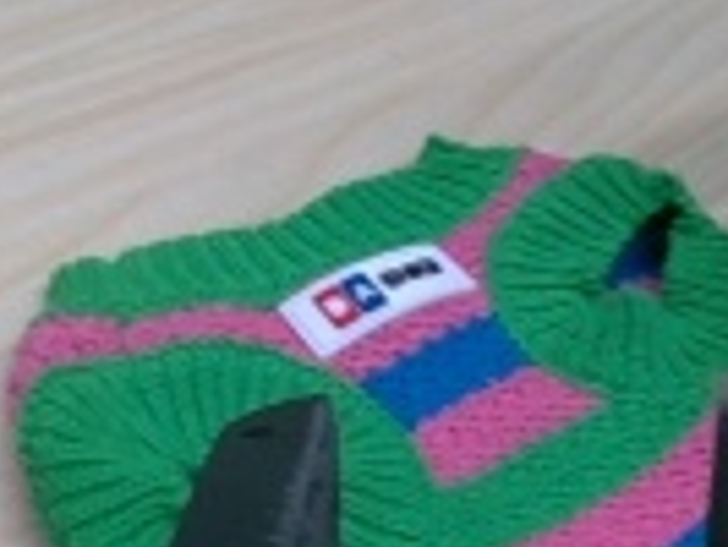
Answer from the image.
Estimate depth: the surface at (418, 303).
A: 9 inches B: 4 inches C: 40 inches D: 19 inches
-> A
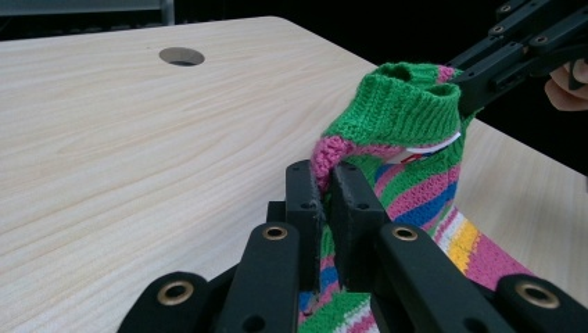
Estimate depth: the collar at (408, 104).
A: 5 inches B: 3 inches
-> A
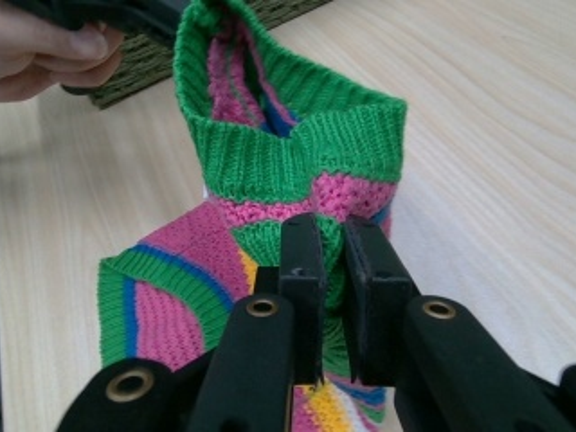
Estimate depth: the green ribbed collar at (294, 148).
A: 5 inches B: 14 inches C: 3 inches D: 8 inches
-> A
